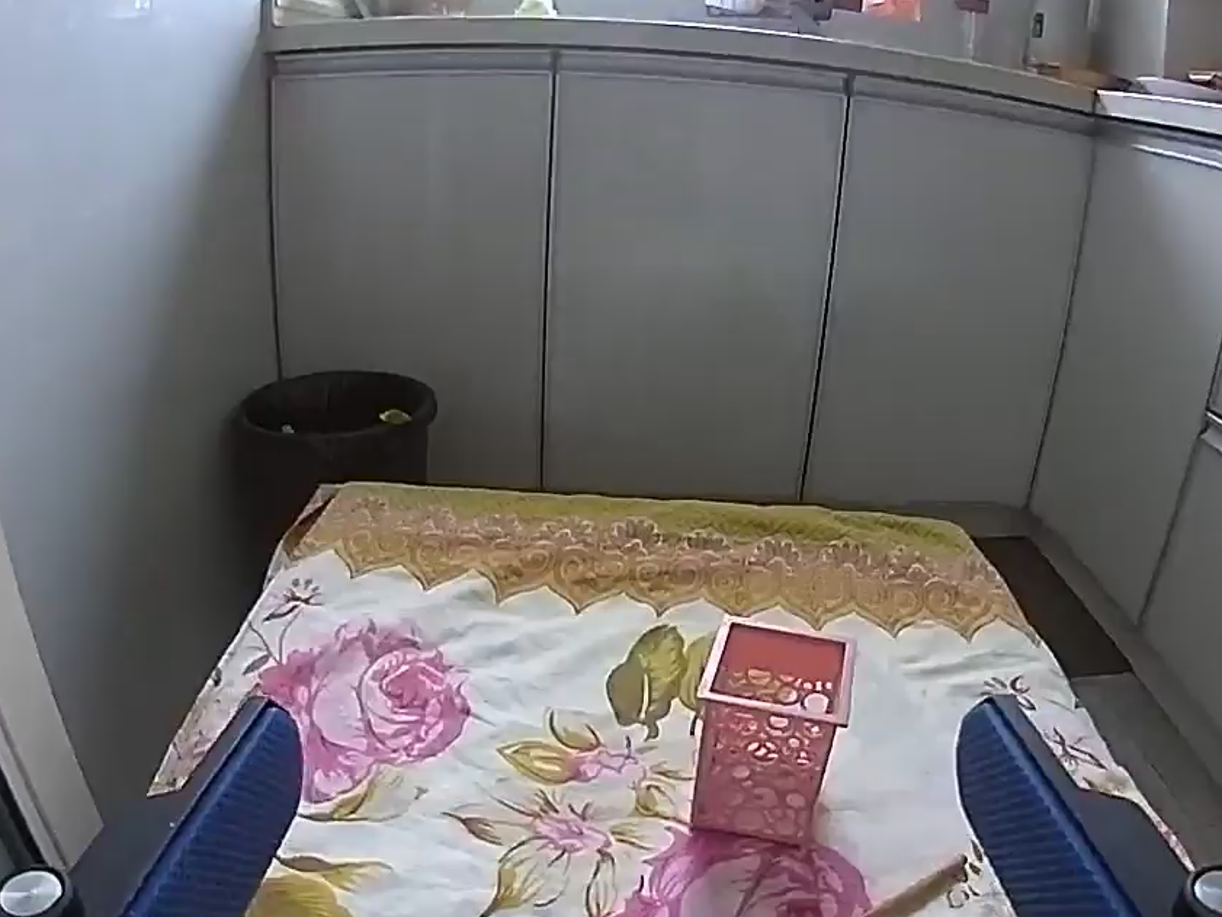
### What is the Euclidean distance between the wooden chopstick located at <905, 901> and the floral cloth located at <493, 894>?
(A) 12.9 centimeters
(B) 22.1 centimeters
(B) 22.1 centimeters

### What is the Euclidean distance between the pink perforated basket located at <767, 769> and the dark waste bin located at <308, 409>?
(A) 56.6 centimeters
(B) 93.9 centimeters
(B) 93.9 centimeters

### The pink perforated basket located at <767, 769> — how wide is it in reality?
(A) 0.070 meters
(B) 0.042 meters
(A) 0.070 meters

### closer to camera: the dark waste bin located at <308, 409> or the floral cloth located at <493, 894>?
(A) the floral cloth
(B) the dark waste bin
(A) the floral cloth

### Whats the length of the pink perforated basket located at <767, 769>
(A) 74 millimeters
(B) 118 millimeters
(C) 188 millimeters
(B) 118 millimeters

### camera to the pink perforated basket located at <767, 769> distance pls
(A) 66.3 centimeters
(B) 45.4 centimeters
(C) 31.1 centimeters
(B) 45.4 centimeters

